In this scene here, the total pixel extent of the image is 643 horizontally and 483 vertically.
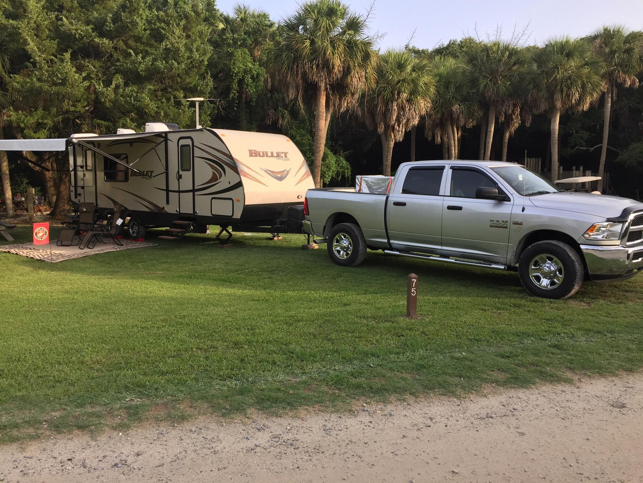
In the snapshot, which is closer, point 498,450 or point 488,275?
point 498,450

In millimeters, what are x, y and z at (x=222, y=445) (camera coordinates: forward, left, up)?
(3715, 662, -1356)

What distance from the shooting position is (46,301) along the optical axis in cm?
774

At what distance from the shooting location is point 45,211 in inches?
966

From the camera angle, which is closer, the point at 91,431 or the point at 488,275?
the point at 91,431

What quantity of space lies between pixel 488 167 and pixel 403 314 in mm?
3149

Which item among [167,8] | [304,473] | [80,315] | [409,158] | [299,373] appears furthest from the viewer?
[409,158]

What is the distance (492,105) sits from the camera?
94.9 feet

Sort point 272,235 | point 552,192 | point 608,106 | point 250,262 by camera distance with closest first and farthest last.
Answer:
point 552,192
point 250,262
point 272,235
point 608,106

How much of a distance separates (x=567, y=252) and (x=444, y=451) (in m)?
4.77

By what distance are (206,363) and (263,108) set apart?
957 inches

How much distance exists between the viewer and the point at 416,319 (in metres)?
6.61

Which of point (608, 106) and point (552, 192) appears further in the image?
point (608, 106)

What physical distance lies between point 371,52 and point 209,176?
35.0 feet

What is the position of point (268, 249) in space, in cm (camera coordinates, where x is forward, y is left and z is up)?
(1333, 126, -19)

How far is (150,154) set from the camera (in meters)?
14.5

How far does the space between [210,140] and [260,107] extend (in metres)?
15.5

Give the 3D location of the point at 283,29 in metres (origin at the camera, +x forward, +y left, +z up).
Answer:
(21.02, 1.45, 7.98)

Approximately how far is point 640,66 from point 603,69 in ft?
8.31

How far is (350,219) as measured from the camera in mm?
10688

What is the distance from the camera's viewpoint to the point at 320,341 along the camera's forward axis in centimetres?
577

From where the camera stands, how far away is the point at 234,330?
614 centimetres

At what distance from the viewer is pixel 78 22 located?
19.5 meters
